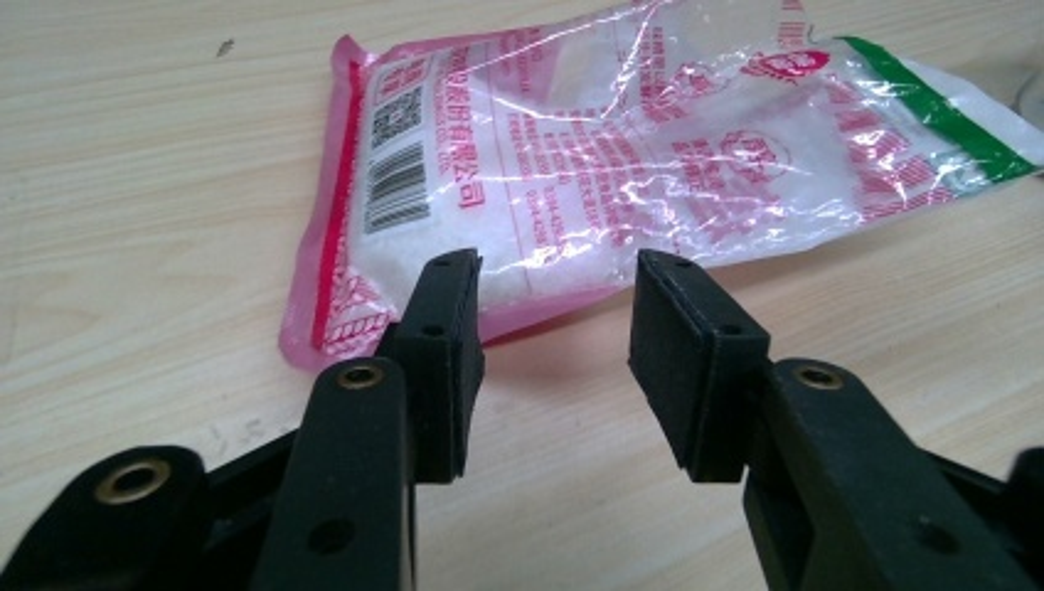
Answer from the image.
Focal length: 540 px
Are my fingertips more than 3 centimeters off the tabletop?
yes
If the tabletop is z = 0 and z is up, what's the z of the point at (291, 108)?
0.0 centimeters
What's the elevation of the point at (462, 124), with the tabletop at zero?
4.0 centimeters
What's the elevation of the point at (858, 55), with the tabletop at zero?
5.4 centimeters
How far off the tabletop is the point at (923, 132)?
5.4 centimeters
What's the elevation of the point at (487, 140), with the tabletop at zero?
3.9 centimeters
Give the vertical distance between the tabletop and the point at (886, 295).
0.0 centimeters
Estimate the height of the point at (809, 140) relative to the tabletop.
5.1 centimeters
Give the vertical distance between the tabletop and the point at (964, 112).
5.8 centimeters
